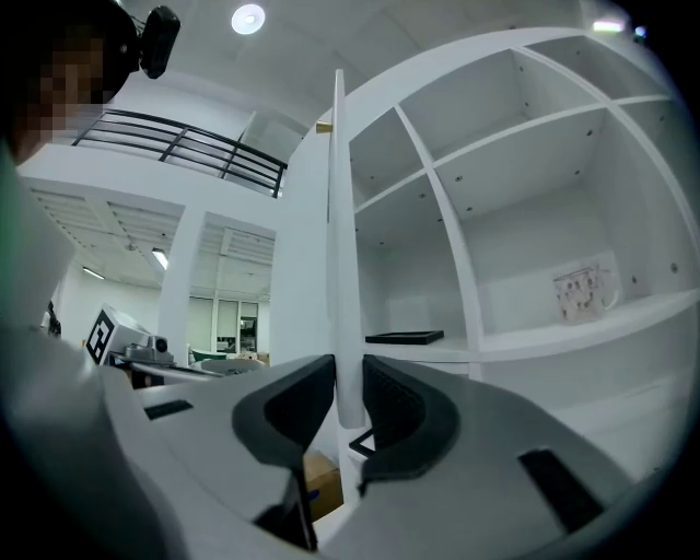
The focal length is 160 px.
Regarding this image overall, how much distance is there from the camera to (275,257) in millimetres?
1596

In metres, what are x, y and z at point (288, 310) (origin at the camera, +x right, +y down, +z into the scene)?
(-0.453, 0.243, 1.151)

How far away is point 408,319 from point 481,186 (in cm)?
40.3

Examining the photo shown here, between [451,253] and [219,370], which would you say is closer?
[451,253]

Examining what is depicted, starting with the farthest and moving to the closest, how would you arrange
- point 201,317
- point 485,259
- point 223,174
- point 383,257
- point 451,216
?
point 201,317 → point 223,174 → point 383,257 → point 485,259 → point 451,216

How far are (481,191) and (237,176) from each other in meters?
2.509

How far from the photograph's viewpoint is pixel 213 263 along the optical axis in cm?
251.6

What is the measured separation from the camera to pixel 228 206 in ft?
4.551

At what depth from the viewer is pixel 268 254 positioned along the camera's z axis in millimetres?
2554

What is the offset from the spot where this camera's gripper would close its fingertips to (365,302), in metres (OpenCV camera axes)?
(0.050, 0.019, 0.354)

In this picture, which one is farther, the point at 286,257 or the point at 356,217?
the point at 286,257

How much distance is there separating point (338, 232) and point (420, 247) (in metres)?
0.441

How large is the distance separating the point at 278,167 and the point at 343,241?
2.789m

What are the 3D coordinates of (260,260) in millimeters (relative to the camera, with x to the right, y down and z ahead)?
(-1592, -282, 2726)

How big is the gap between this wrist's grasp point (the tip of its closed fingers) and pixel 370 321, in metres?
0.359

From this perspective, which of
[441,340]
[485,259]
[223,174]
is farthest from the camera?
[223,174]

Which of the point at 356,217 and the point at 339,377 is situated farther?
the point at 356,217

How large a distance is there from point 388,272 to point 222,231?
219.3cm

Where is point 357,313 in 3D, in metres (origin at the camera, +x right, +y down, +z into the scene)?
(0.005, 0.025, 0.111)

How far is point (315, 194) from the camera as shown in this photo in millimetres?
1109

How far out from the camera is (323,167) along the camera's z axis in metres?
1.108

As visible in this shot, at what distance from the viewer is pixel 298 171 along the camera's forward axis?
5.172ft

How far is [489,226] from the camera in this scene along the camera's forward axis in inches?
13.91

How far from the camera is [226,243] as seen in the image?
2035mm

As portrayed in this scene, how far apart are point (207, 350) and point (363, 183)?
21.540 feet

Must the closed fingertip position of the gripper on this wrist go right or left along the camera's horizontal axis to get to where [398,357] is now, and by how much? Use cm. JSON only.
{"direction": "right", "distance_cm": 8.1}

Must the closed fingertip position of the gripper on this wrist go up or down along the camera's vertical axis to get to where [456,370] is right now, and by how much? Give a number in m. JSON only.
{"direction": "down", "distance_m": 0.074}
